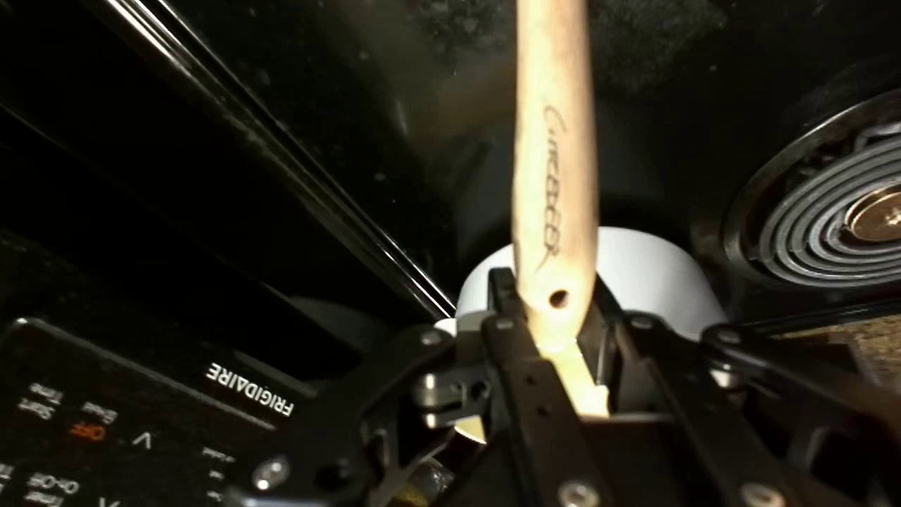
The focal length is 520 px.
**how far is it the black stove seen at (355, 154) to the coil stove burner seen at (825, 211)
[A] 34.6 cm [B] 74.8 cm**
[A]

